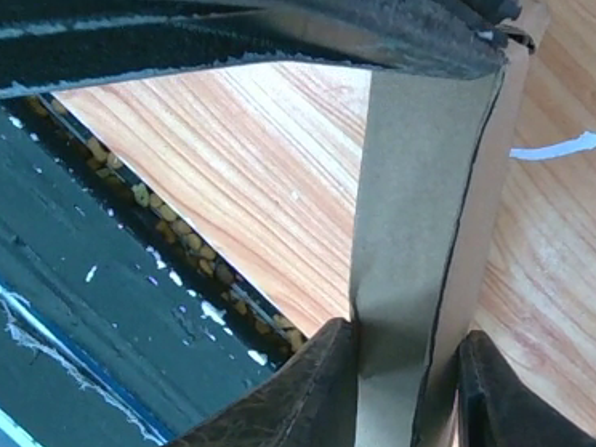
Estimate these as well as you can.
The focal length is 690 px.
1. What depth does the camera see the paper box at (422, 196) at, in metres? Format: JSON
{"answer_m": 0.120}
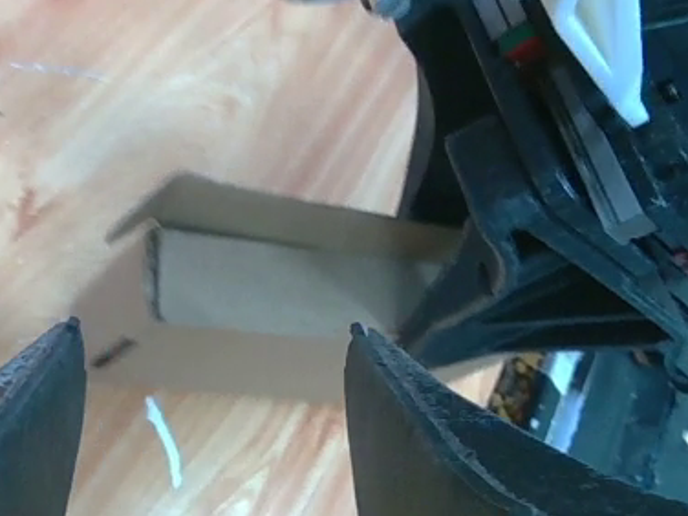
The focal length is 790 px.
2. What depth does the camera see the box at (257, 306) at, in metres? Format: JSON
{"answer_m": 0.216}
